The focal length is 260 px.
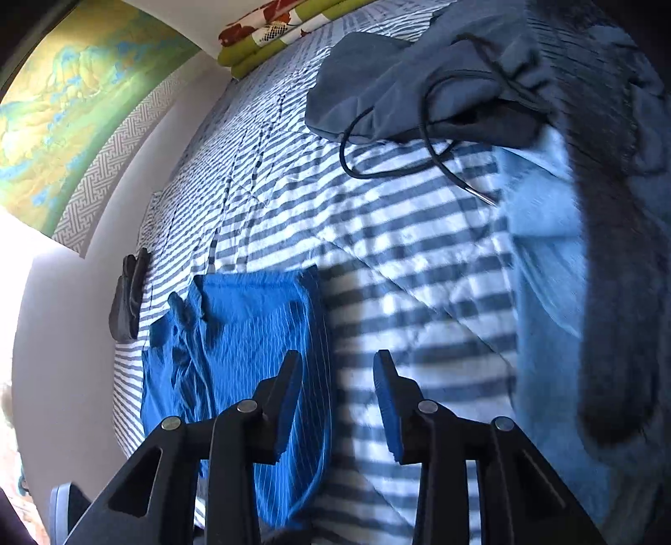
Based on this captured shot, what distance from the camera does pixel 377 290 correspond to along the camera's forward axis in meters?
0.159

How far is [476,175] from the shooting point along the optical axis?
13.8cm

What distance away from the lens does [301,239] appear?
213mm

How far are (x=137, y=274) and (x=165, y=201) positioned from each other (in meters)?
0.303

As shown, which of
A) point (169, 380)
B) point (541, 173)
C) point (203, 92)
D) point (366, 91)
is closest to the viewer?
point (541, 173)

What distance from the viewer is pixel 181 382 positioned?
0.769ft

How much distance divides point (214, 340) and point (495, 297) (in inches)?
9.54

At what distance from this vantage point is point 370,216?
0.586 feet

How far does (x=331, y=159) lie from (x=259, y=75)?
95.0cm

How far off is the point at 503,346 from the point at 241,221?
28.8 centimetres

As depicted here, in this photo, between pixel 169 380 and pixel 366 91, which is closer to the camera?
pixel 366 91

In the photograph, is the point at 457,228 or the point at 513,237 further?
the point at 457,228

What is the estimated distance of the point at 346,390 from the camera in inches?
5.94

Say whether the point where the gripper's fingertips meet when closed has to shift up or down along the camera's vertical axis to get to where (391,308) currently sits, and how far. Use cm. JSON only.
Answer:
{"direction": "up", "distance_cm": 2.6}

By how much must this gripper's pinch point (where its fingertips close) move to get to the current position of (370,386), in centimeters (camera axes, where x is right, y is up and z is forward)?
(1.8, -1.9, 1.4)

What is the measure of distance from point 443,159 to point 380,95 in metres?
0.085

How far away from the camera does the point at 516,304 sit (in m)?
0.109

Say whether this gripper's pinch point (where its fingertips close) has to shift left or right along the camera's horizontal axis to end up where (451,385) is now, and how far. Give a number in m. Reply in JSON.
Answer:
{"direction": "right", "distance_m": 0.058}

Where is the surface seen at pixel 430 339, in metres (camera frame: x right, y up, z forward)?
(0.050, -0.026, 0.132)

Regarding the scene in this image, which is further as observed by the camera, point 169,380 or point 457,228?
point 169,380

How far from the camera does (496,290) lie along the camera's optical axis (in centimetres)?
11.8

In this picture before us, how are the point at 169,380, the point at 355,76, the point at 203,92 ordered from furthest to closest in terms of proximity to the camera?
the point at 203,92 → the point at 169,380 → the point at 355,76

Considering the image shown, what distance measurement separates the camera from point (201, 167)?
0.533m

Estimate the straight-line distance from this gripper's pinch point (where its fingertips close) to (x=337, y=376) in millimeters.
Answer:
33

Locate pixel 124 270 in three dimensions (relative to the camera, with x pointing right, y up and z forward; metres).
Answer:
(-0.529, 0.051, 0.484)

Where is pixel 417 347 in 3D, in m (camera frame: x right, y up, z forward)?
(0.044, -0.031, 0.135)

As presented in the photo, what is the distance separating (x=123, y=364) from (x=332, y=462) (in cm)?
70.0
